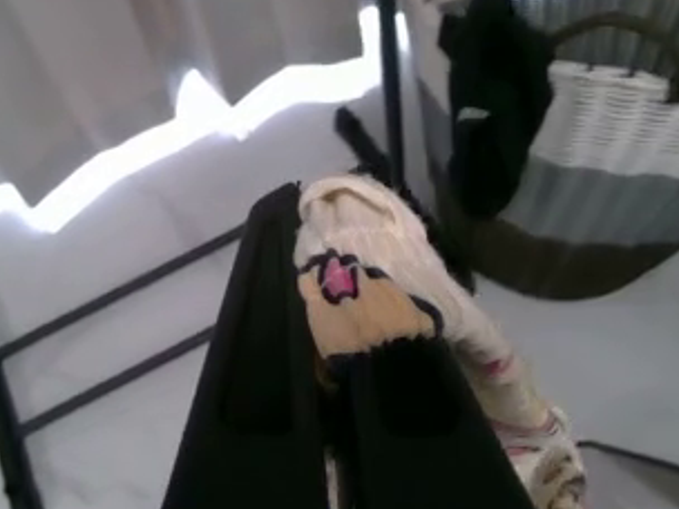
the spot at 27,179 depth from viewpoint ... 121.5 centimeters
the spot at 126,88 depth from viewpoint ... 120.8 centimeters
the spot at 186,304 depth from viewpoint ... 115.1 centimeters
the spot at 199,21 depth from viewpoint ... 116.8 centimeters
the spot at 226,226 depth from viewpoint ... 121.3 centimeters
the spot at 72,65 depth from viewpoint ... 111.8 centimeters
